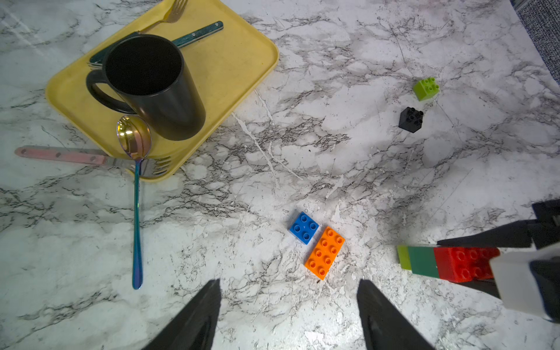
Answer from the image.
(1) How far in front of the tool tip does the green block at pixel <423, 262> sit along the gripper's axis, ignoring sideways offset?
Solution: 4.1 inches
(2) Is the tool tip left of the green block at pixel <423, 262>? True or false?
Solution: true
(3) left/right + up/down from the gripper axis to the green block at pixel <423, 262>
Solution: right 6.4 inches / down 4.0 inches
